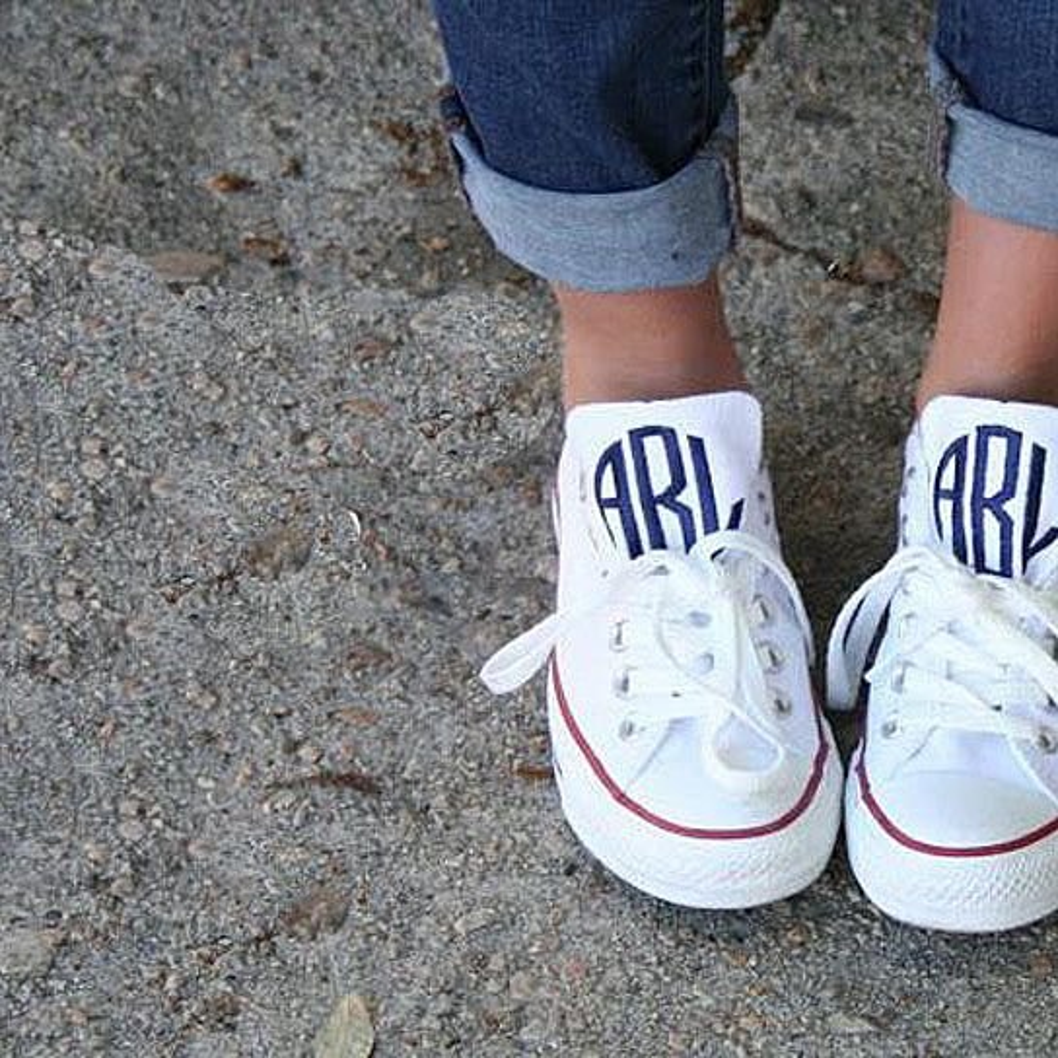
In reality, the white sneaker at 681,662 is 0.12 meters wide.
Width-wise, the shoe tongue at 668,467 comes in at 0.07 meters.
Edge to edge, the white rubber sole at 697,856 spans 0.10 meters.
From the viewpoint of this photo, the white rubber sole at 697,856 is 1.25 meters away.
